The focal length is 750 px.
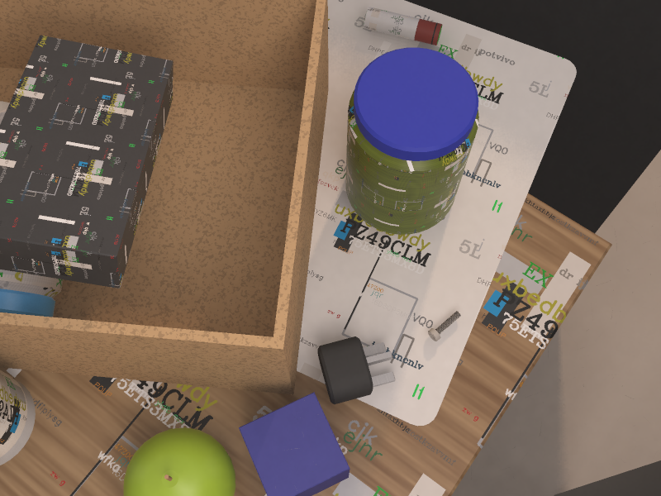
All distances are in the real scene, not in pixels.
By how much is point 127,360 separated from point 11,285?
92 mm

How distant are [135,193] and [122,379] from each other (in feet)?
0.525

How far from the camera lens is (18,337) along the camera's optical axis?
1.480 feet

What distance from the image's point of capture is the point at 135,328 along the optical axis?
0.423 m

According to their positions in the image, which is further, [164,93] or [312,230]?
[312,230]

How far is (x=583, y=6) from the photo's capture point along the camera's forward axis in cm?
87.2

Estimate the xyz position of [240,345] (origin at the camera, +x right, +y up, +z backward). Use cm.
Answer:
(-5.0, -5.5, -42.0)

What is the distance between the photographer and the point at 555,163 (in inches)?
44.93

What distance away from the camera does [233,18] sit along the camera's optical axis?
0.550 metres

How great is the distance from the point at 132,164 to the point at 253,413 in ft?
0.632

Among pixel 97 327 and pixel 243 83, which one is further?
pixel 243 83

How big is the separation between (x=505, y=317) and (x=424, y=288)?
0.206 ft

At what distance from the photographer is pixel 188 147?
23.80 inches

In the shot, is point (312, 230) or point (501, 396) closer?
point (501, 396)

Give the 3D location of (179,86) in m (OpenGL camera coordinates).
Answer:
(-0.127, 0.136, -0.628)

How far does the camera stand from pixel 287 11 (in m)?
0.538

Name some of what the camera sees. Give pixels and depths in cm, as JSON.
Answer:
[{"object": "battery", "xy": [402, 26], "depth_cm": 63.5}, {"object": "bolt", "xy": [443, 326], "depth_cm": 54.1}, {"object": "jar", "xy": [409, 139], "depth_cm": 46.5}, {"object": "plug", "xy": [352, 369], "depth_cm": 50.1}]

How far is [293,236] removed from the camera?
1.461ft
